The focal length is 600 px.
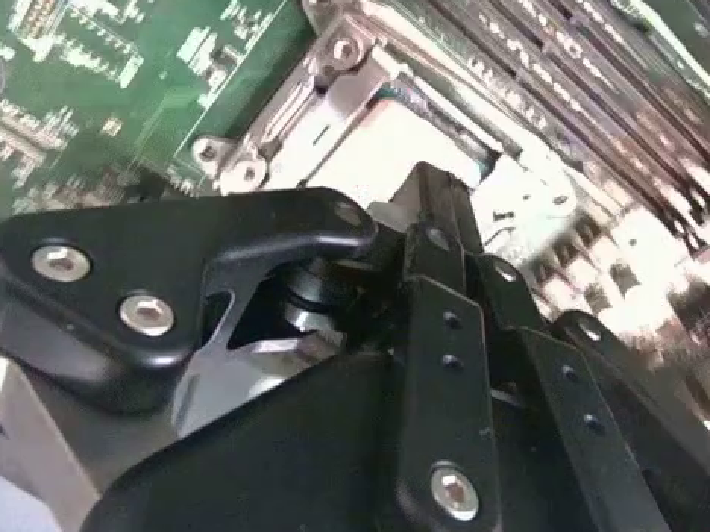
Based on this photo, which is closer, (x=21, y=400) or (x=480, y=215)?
(x=21, y=400)

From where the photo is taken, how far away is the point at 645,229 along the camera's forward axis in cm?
19.6

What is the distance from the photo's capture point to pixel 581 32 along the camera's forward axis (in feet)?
0.51

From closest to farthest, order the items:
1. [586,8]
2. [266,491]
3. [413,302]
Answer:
[266,491] → [413,302] → [586,8]

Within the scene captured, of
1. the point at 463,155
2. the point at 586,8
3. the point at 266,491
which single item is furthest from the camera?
the point at 463,155

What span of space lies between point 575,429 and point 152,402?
0.05 meters

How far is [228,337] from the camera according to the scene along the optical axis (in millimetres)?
100

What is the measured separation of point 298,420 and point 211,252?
0.094ft

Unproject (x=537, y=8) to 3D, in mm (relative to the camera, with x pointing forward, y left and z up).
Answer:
(154, -49, 69)

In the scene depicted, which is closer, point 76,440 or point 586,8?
point 76,440

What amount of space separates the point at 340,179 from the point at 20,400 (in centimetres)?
12.0

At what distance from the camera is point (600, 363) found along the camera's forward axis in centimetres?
10.7

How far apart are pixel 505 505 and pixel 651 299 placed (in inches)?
6.56

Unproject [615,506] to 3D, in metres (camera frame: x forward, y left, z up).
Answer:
(0.069, -0.030, -0.028)

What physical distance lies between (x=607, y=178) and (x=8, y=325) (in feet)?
0.55

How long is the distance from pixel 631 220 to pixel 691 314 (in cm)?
4.9

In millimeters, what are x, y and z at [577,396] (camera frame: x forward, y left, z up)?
(87, -33, -19)

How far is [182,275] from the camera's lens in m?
0.08

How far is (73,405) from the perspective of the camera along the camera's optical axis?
0.07 metres

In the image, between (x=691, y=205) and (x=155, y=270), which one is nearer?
(x=155, y=270)

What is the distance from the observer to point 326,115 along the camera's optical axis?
6.63 inches

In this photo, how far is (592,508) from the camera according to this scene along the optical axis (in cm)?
6.8

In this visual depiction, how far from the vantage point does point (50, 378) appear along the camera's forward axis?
0.234ft
